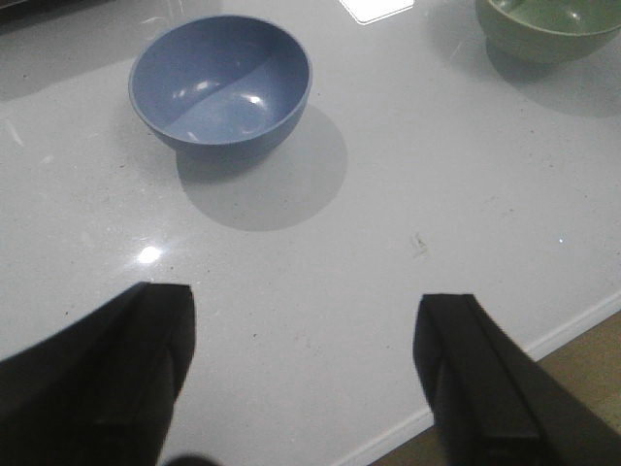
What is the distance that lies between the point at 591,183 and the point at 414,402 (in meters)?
0.220

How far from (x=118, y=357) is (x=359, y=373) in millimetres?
234

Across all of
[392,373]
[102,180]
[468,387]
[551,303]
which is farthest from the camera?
[102,180]

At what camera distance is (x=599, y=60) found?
0.442m

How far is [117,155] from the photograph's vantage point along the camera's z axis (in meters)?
0.390

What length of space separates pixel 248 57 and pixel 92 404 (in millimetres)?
370

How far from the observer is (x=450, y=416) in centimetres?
8.6

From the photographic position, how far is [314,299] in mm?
324

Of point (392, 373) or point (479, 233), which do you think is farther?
point (479, 233)

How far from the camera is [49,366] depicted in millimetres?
75

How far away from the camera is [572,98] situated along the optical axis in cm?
41.7

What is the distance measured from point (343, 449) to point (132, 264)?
18.7cm

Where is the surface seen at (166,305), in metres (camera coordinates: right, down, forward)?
(-0.031, 0.020, 0.102)

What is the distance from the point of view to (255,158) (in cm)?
38.7

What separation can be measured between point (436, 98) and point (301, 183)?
14.7 centimetres

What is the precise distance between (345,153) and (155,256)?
16.7cm

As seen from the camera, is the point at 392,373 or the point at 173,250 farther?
the point at 173,250

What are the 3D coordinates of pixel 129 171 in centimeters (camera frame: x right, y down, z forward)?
(-14.5, -3.2, 38.1)

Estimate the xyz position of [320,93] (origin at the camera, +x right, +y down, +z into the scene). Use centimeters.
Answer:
(0.8, -10.4, 42.2)

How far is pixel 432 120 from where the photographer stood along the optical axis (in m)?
0.404

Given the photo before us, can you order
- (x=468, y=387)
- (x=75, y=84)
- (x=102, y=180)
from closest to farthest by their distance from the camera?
(x=468, y=387)
(x=102, y=180)
(x=75, y=84)

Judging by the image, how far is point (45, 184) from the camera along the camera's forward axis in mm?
375

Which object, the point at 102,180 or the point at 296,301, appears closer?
the point at 296,301
